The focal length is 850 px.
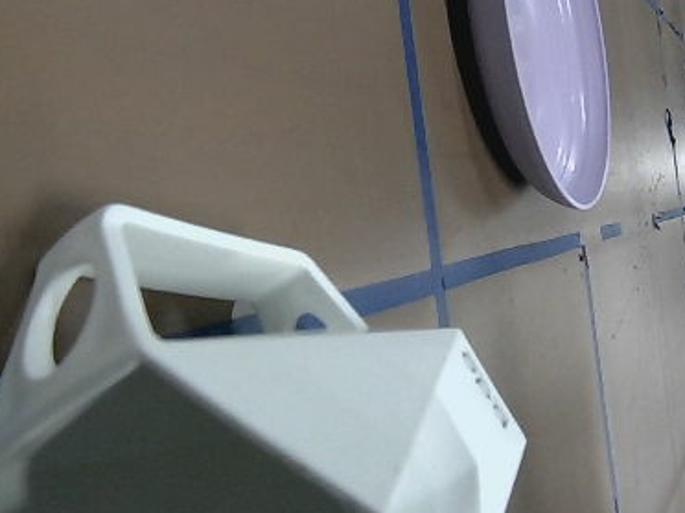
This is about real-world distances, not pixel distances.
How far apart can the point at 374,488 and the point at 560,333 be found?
1.224 ft

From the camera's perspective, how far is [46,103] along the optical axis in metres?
0.17

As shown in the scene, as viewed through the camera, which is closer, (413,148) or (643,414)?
(413,148)

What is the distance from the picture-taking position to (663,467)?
703 millimetres

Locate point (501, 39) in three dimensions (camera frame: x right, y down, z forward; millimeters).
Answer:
(69, -94, 360)

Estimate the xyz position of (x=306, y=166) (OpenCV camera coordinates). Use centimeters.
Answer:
(-1.1, -2.7, 25.7)

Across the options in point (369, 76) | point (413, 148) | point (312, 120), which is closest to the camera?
point (312, 120)

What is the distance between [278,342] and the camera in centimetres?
15.4

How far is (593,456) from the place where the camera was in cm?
51.4

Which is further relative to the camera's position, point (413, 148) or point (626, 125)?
point (626, 125)

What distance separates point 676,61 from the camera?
1065 mm

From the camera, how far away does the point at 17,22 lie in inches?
6.67

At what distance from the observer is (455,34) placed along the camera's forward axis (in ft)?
1.23

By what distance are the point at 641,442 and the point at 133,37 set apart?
0.56 metres

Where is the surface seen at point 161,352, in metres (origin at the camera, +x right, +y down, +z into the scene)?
(-0.027, 0.014, 0.133)

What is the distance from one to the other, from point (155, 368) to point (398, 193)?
19.0 centimetres

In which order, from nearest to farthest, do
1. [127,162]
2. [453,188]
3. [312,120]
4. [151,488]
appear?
[151,488] → [127,162] → [312,120] → [453,188]

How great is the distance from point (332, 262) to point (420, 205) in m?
0.07

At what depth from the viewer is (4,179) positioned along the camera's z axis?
0.16 m

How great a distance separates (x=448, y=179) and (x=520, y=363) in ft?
0.36

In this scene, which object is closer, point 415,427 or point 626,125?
point 415,427

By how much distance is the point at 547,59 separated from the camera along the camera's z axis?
486 millimetres

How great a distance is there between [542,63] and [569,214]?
0.325 ft
